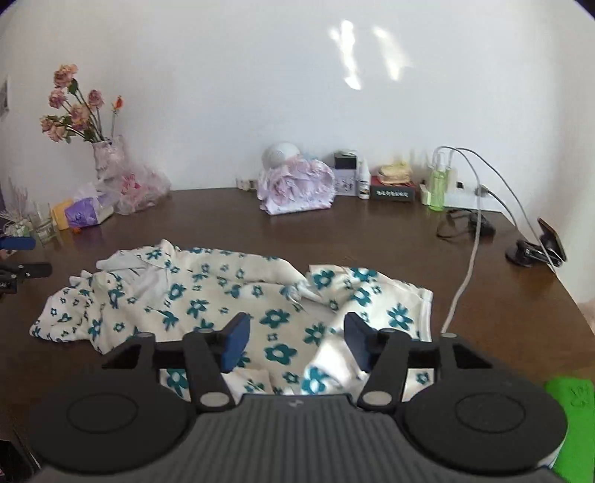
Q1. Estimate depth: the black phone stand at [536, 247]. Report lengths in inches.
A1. 13.4 inches

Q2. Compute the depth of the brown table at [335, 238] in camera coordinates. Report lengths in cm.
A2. 46.7 centimetres

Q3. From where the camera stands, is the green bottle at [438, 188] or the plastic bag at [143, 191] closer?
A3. The green bottle

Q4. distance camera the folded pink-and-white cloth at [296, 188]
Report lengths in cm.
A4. 57.0 centimetres

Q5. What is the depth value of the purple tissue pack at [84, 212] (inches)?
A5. 24.9 inches

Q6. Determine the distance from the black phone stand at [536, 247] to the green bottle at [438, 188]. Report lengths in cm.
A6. 25.7 centimetres

